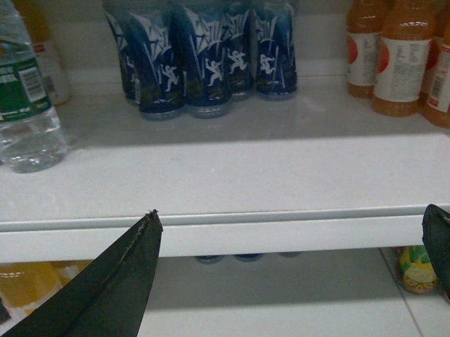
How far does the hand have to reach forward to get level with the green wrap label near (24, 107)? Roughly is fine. around 22 centimetres
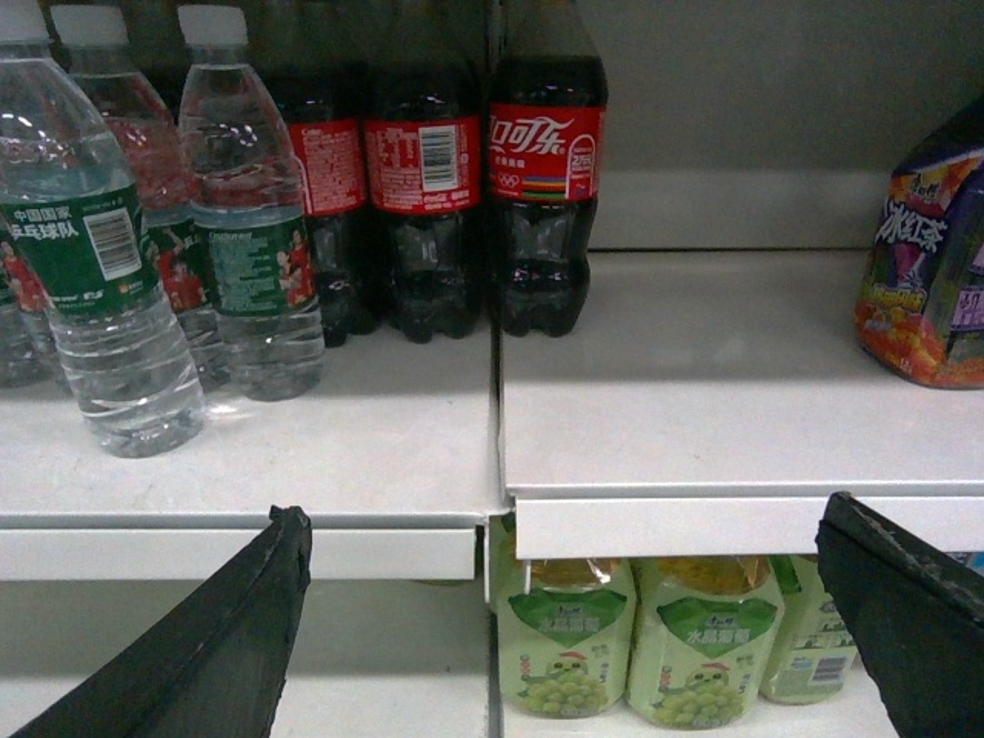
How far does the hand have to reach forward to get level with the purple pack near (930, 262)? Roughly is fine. around 29 centimetres
